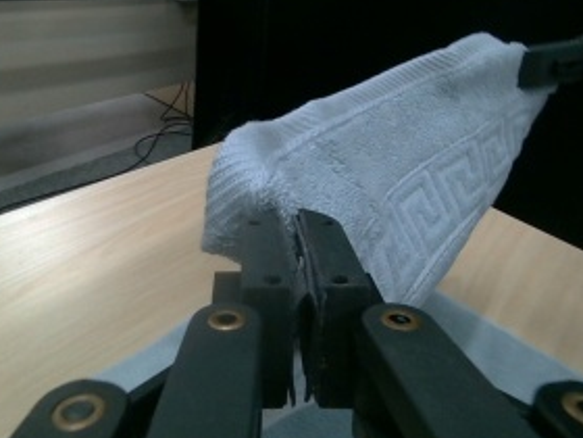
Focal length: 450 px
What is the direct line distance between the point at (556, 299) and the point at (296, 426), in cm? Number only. 33.8
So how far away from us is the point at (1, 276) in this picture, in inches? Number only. 14.2
